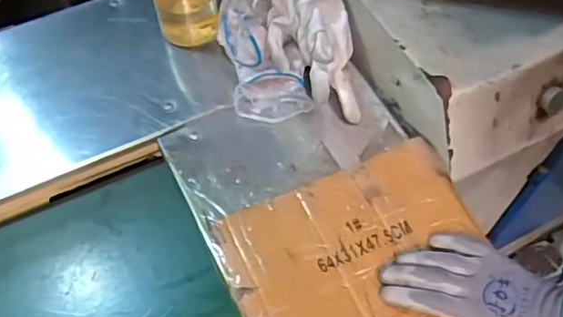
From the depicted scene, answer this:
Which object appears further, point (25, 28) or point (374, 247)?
point (25, 28)

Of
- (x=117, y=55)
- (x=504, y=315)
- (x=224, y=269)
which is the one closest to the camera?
(x=504, y=315)

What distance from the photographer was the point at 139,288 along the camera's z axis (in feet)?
1.85

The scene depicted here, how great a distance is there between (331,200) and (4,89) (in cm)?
39.9

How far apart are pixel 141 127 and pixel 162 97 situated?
4.4cm

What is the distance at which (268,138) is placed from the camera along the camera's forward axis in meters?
0.61

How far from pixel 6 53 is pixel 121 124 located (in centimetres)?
17.7

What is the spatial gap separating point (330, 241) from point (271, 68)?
0.20m

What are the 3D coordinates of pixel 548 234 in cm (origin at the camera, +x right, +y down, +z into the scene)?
(57.7, 16.4, 120.3)

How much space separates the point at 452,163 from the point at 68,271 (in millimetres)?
409

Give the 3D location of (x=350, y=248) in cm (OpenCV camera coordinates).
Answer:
(6.6, 8.6, 53.6)

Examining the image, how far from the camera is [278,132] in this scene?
61.4cm

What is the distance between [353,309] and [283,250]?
0.09 metres

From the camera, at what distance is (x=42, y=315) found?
0.55 metres

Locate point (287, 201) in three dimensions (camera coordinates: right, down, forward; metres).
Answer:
(0.006, 0.043, 0.561)

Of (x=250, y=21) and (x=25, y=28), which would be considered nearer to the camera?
(x=250, y=21)

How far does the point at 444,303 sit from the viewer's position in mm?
483

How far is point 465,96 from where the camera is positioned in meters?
0.55

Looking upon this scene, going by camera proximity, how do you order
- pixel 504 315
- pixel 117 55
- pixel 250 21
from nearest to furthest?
pixel 504 315
pixel 250 21
pixel 117 55

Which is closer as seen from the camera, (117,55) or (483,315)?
(483,315)

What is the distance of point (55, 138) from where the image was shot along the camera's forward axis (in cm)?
63.3

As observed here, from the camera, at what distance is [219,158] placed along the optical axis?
596 mm

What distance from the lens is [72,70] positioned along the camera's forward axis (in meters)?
0.66
